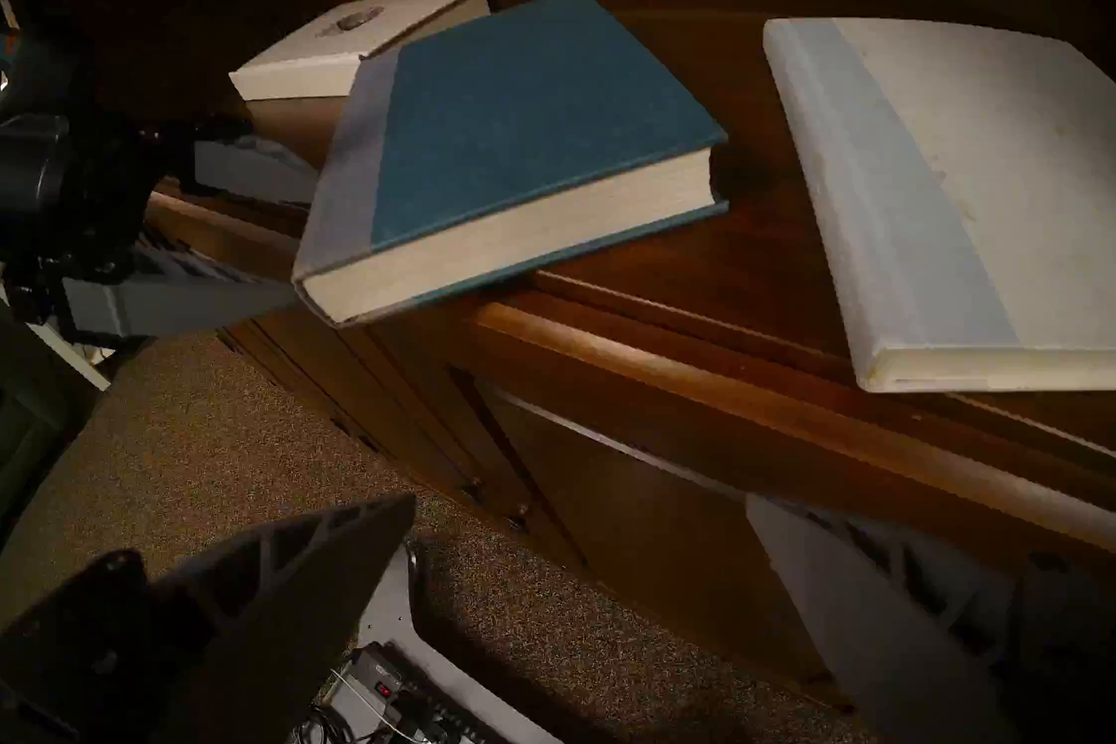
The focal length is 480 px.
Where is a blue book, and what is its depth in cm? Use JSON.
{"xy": [520, 139], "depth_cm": 18.3}
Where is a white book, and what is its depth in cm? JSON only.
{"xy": [316, 60], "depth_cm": 35.1}
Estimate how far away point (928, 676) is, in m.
0.052
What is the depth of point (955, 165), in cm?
14.5
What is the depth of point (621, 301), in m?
0.170
